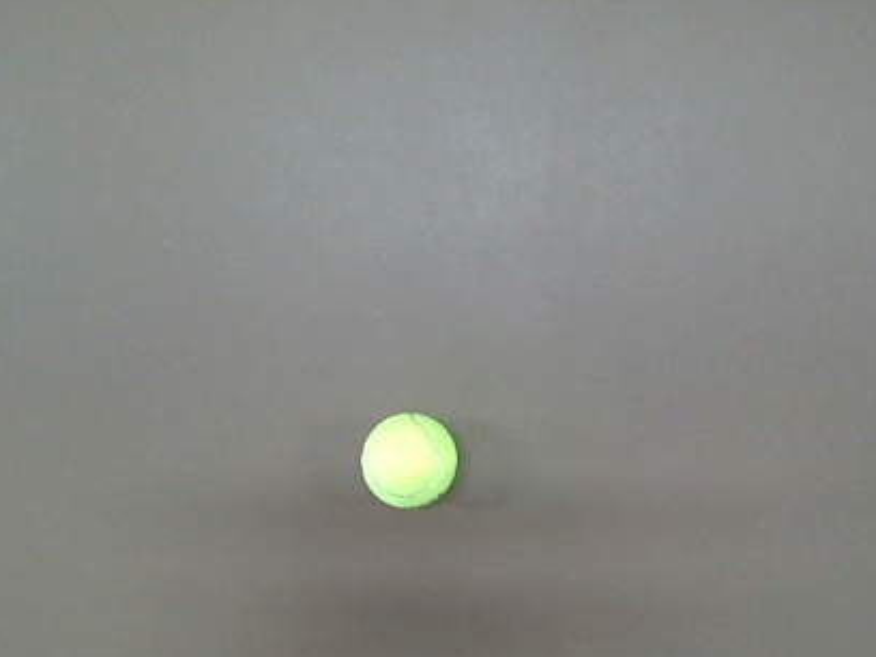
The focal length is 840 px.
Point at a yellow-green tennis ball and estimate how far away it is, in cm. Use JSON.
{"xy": [409, 451], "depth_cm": 56.2}
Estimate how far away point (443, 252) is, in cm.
59.3
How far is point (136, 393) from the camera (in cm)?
61.1
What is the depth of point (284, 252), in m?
0.594
